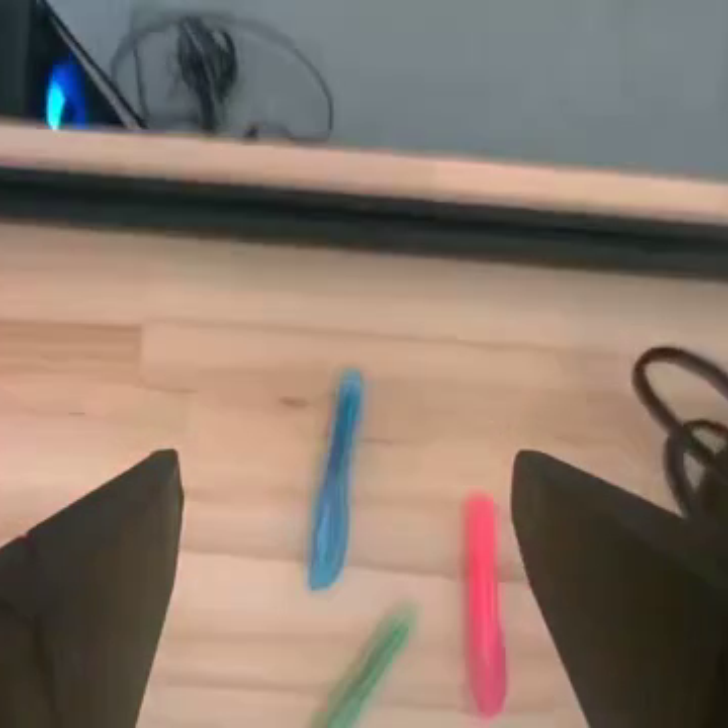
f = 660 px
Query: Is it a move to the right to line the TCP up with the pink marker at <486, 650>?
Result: yes
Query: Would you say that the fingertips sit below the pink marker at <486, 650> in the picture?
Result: No.
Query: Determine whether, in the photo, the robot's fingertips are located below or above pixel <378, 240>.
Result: The robot's fingertips appear below pixel <378, 240> in the photo.
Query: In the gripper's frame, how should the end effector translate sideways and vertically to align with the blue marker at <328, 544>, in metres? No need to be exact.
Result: Shift 0.01 metres right and 0.11 metres down.
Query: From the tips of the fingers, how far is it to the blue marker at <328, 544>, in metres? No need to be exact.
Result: It's 0.17 metres.
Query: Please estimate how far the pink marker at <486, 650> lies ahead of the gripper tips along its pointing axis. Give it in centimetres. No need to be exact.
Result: 11 centimetres forward.
